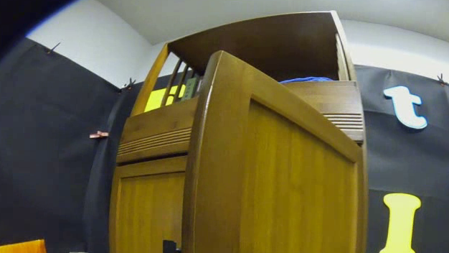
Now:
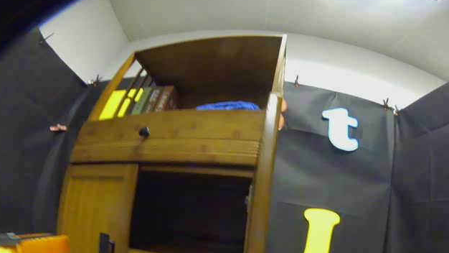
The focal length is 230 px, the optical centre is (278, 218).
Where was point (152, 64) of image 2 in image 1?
[189, 53]
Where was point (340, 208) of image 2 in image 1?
[420, 190]
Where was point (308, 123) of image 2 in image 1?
[372, 102]
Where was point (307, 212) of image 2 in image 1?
[387, 197]
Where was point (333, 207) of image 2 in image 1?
[413, 190]
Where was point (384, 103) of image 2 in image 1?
[440, 79]
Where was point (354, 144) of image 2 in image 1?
[423, 122]
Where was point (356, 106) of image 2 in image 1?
[415, 83]
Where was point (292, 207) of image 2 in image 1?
[371, 193]
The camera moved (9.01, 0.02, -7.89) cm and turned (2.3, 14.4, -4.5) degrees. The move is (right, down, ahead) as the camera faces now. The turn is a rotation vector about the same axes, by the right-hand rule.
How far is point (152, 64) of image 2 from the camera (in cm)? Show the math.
Same point in image 1: (189, 53)
Lens distortion: too large to triangulate
Depth ≈ 64.7 cm
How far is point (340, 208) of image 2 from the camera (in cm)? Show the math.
Same point in image 1: (420, 190)
Lens distortion: too large to triangulate
Depth ≈ 105.2 cm
